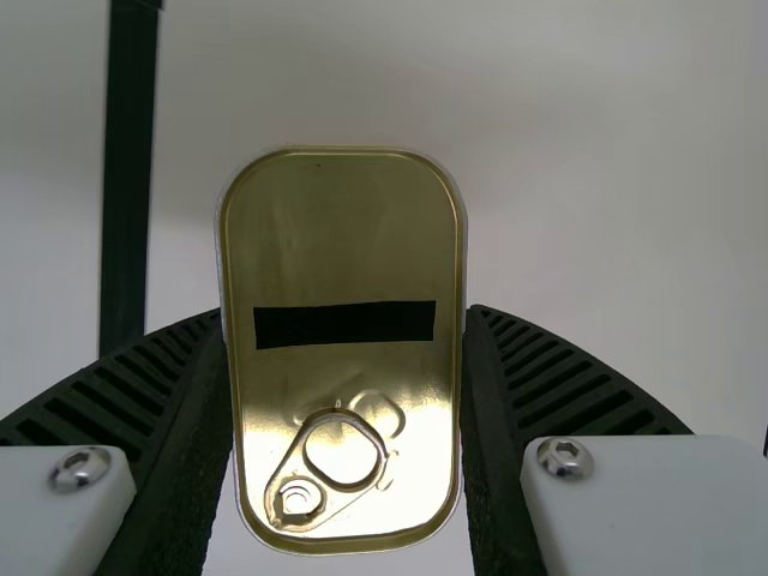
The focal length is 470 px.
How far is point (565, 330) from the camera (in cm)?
21.7
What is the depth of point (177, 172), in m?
0.189
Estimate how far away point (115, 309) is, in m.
0.191
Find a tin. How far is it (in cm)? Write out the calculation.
Location: (340, 239)
Edge pixels: (341, 148), (341, 552)
Size in the image = 552 - 148 = 404 px
Physical size ≈ 9.4 cm
Depth = focal length * physical size / size in the image = 470 * 9.4 / 404 = 10.9 cm
